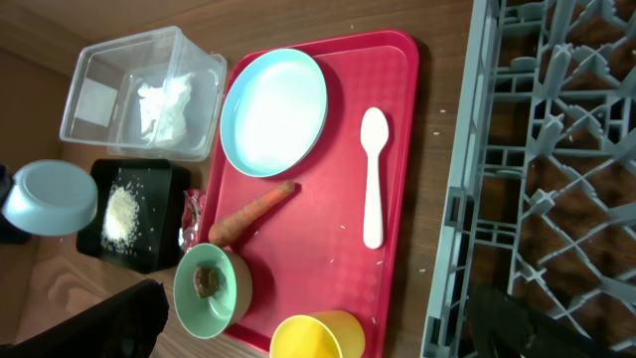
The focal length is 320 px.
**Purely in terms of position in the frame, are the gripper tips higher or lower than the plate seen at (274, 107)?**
lower

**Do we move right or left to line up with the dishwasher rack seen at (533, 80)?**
right

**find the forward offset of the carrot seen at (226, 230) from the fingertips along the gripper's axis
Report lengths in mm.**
about 291 mm

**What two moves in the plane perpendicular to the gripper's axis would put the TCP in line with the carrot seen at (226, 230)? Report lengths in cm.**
left 12.1 cm, then down 17.1 cm

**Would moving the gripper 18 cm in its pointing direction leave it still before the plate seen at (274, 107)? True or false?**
true

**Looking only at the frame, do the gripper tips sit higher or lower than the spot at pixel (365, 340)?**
higher

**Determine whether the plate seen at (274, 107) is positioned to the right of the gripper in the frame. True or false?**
false

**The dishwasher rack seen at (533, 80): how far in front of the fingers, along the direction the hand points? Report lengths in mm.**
about 237 mm

